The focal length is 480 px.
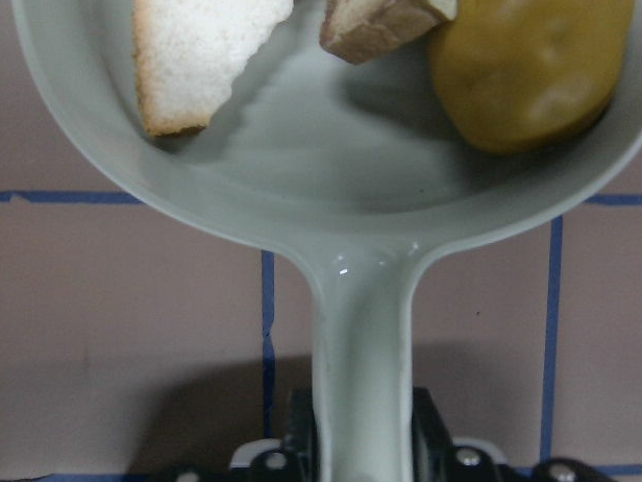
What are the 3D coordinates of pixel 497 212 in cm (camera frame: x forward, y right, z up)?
(15.0, 5.5, 0.9)

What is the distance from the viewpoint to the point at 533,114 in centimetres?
15.1

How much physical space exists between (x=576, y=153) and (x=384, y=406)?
0.099 m

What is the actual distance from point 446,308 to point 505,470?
0.294 meters

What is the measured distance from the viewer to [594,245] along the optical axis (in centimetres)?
40.6

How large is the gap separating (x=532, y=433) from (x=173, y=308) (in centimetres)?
32.7

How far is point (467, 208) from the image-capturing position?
0.163 m

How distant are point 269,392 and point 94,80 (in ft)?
1.031

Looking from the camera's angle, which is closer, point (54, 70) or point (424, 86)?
point (54, 70)

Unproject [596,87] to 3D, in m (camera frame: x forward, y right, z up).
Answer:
(0.146, 0.084, 0.047)

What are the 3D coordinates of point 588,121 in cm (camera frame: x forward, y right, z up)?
(15.2, 8.4, 3.8)

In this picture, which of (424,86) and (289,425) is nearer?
(289,425)

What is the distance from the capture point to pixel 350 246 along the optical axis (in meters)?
0.138

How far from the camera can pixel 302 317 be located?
1.337 feet

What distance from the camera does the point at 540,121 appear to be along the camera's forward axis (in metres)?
0.151

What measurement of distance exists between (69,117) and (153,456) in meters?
0.366

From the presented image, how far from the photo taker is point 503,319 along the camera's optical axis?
41.1cm

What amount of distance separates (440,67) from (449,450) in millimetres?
119

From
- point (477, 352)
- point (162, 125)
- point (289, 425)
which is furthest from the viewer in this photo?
point (477, 352)

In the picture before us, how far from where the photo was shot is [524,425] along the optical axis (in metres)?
0.418

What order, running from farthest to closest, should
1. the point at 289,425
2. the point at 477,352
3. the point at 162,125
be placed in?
the point at 477,352, the point at 162,125, the point at 289,425

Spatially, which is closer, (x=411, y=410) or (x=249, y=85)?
(x=411, y=410)

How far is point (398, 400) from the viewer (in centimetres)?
12.8
